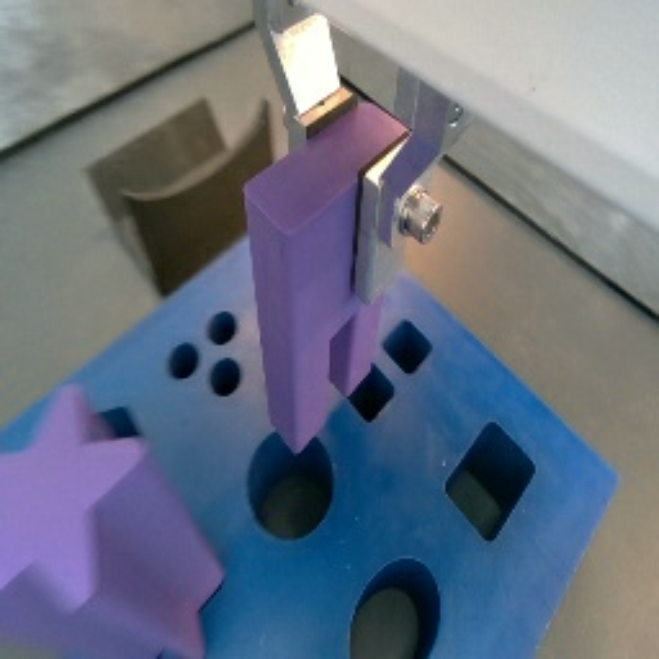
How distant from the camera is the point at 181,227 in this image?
29.9 centimetres

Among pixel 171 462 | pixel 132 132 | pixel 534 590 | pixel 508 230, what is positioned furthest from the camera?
pixel 132 132

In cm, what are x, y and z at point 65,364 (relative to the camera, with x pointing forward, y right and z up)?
(28.8, -18.5, -1.7)

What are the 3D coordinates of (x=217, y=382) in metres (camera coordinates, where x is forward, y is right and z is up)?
(0.233, -0.060, -0.022)

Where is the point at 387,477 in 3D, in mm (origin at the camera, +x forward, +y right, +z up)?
(199, 32, -54)

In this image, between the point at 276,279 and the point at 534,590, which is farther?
the point at 534,590

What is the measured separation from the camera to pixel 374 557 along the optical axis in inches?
7.16

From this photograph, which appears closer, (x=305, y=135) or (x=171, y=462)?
(x=305, y=135)

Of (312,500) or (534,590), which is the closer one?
(534,590)

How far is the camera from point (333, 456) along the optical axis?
20.3 cm

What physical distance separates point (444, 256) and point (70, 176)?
1.156 ft

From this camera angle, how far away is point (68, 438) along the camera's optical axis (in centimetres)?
9.9

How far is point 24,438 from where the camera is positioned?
0.208 meters

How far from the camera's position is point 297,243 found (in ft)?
0.375

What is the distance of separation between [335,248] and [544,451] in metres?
0.148

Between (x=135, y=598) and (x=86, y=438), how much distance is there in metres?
0.035

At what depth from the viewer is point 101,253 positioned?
338 millimetres

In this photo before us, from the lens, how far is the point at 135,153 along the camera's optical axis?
0.348 meters

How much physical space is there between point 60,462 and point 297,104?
0.101 m

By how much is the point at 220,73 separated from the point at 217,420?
37.2 cm

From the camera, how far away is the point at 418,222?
117mm

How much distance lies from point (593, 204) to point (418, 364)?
0.653 feet

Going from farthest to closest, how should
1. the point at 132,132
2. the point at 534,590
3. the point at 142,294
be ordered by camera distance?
the point at 132,132
the point at 142,294
the point at 534,590
